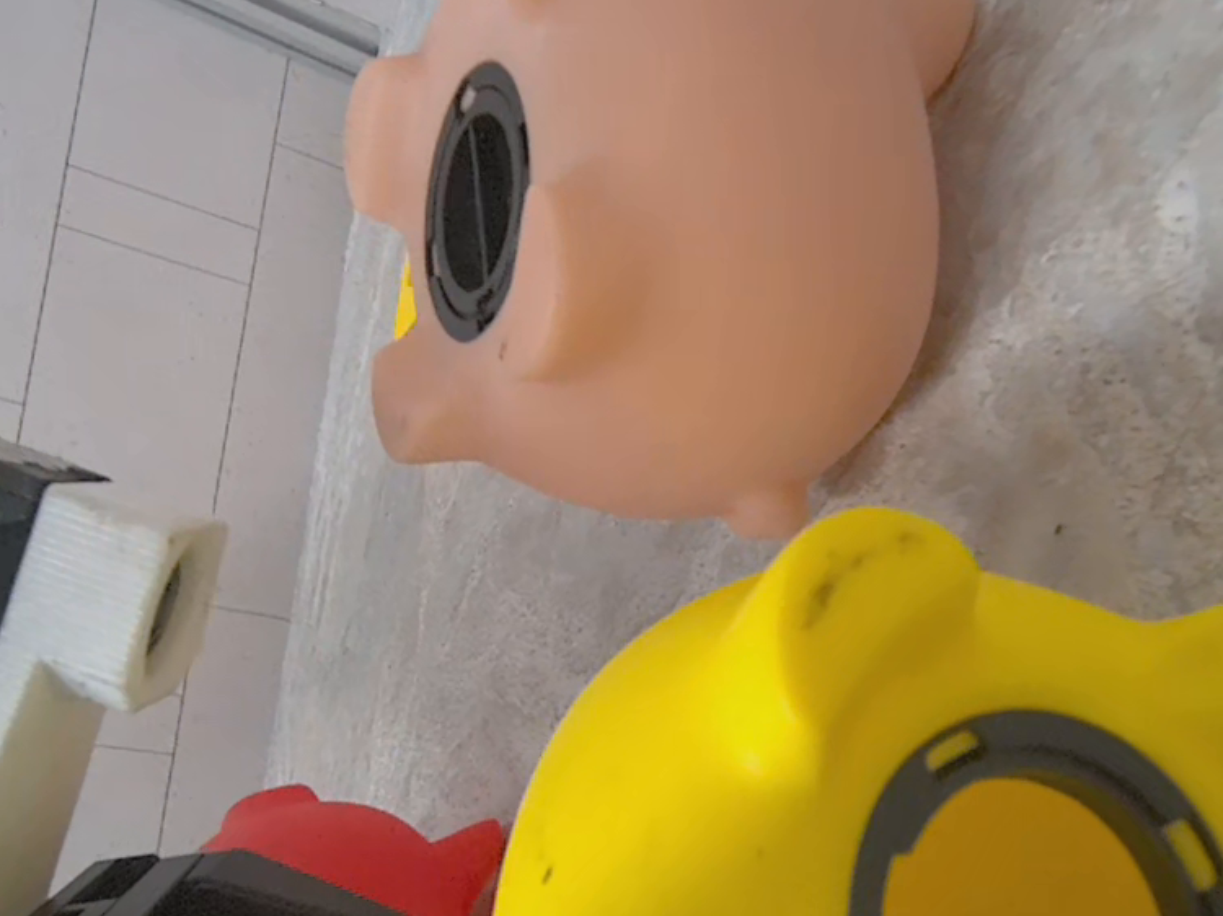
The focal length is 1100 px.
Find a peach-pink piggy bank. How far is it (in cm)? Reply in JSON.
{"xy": [641, 157], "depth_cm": 17.2}
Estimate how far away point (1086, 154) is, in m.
0.201
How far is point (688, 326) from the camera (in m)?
0.180
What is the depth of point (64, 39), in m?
0.740
